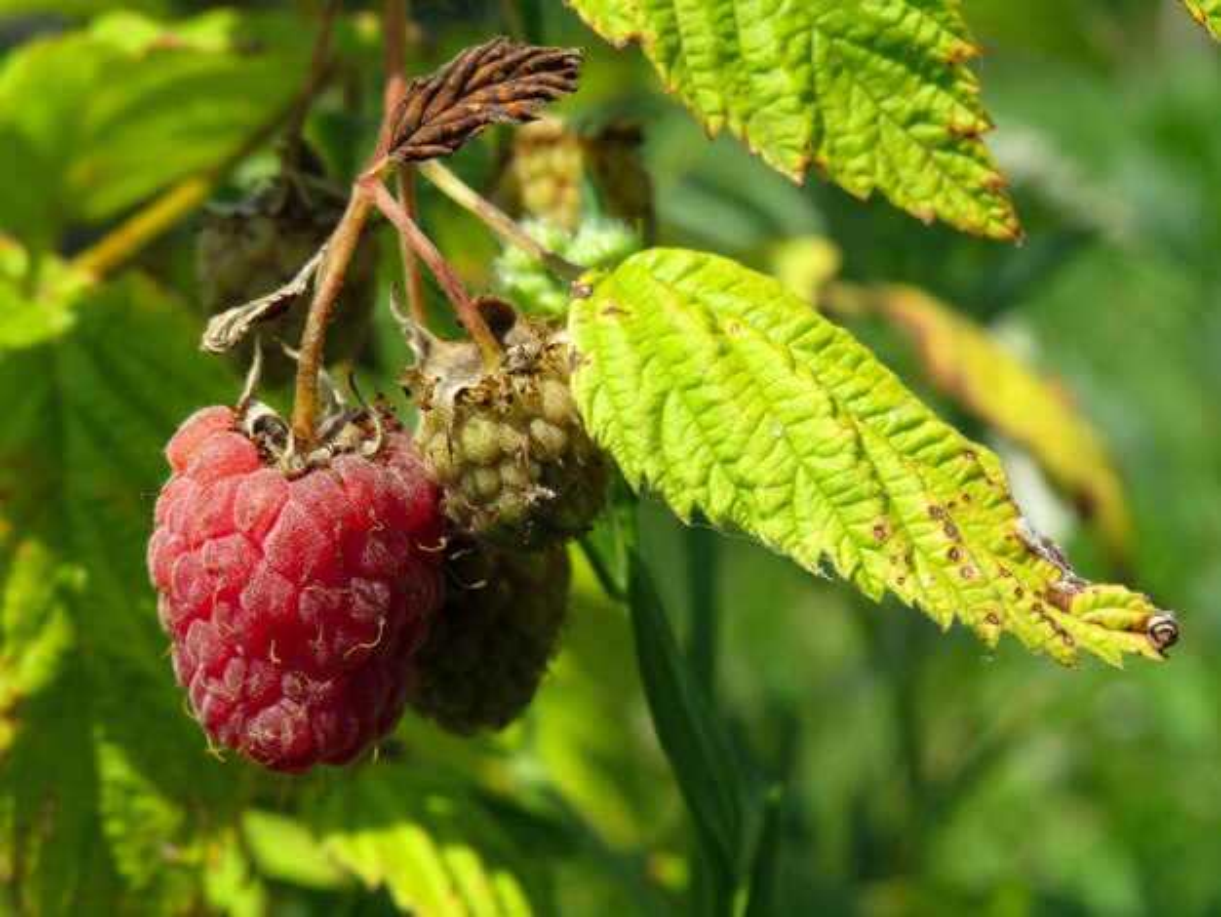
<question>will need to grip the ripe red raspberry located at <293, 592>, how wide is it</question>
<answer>About 17 millimetres.</answer>
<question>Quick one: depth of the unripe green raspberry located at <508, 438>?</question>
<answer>It's roughly 161 millimetres from the lens.</answer>
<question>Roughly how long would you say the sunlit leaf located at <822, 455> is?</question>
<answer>close to 39 millimetres</answer>
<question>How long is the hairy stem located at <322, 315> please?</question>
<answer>Roughly 16 millimetres.</answer>
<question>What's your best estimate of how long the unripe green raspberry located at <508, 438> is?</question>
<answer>15 millimetres.</answer>
